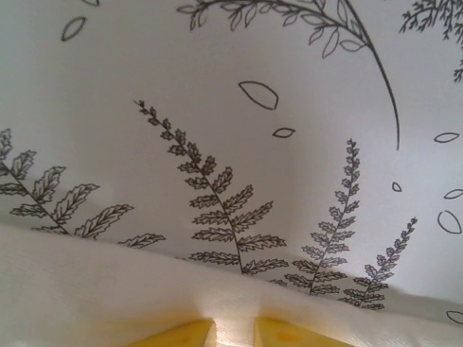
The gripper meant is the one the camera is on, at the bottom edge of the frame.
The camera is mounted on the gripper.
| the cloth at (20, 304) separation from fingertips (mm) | 50 |
